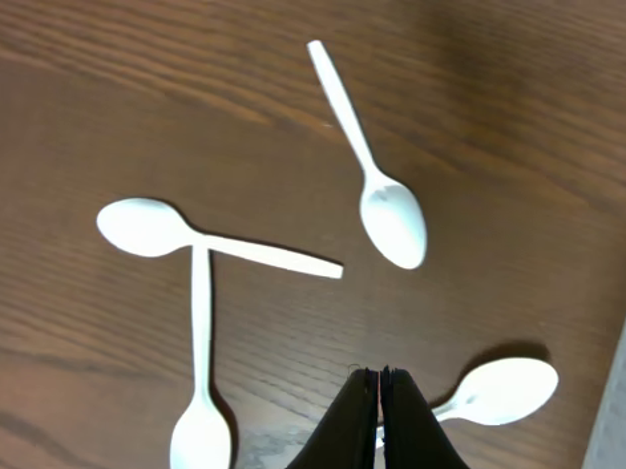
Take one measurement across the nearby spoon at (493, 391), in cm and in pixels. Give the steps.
True size ≈ 6.1 cm
Edge pixels: (455, 391), (554, 391)
Size in the image = 554 − 455 = 99 px
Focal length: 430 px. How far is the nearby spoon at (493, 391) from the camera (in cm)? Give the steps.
Depth = focal length × true size ÷ size in the image = 430 × 6.1 ÷ 99 = 26.5 cm
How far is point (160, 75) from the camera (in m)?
0.299
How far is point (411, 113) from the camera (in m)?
0.295
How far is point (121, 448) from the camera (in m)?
0.274
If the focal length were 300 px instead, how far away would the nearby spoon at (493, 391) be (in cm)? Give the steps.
Depth = focal length × true size ÷ size in the image = 300 × 6.1 ÷ 99 = 18.5 cm
